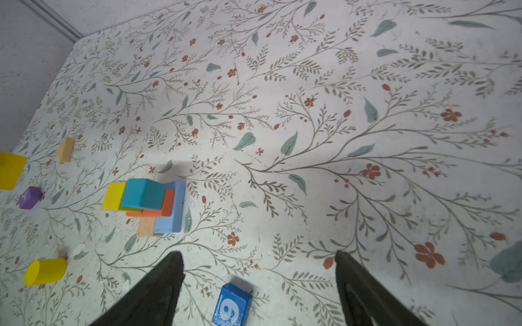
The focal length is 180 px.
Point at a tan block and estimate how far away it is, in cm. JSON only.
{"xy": [65, 150], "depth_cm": 36.9}
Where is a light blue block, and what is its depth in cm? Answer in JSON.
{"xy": [173, 218], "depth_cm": 22.6}
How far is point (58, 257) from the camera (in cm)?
28.9
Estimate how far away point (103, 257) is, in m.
0.260
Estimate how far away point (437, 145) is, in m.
0.174
